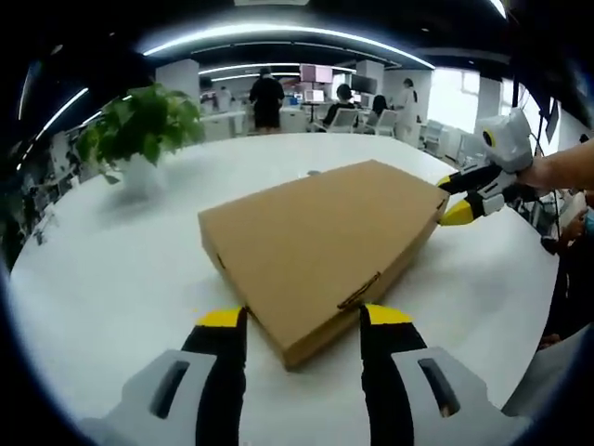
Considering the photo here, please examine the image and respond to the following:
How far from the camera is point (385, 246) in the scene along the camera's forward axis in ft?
0.462

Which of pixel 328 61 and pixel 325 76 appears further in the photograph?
pixel 328 61

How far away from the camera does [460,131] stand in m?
3.223

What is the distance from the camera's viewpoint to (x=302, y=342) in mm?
88

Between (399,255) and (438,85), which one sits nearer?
(399,255)

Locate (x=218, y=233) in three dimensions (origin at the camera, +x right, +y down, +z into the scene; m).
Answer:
(-0.069, 0.010, 0.148)

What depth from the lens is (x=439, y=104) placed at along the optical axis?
11.710 ft

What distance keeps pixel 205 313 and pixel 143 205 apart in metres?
0.377

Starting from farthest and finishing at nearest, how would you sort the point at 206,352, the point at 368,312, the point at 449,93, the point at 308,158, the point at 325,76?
the point at 449,93 → the point at 325,76 → the point at 308,158 → the point at 368,312 → the point at 206,352

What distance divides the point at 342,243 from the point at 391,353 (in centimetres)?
9.1

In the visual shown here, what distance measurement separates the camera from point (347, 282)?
0.376 ft

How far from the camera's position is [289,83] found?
4507 mm

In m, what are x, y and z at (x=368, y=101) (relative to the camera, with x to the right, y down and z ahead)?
(1.257, -2.337, 3.172)

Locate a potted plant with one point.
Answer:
(140, 125)

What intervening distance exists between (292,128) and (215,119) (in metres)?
1.207

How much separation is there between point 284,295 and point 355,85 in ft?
12.724

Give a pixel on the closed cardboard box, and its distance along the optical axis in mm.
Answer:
(316, 247), 138 mm

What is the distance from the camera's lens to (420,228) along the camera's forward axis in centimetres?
16.6

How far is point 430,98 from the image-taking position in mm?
3765
